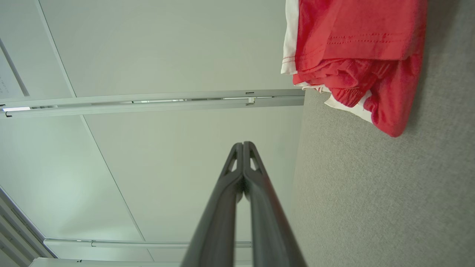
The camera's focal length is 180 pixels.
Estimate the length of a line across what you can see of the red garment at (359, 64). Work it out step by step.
Real span ≈ 10.5 cm
Endpoints: (295, 59), (420, 69)
Span in pixels = √((420 - 295)² + (69 - 59)²) = 125 px
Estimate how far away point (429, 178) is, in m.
0.13
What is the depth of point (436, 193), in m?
0.12
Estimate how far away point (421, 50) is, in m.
0.12
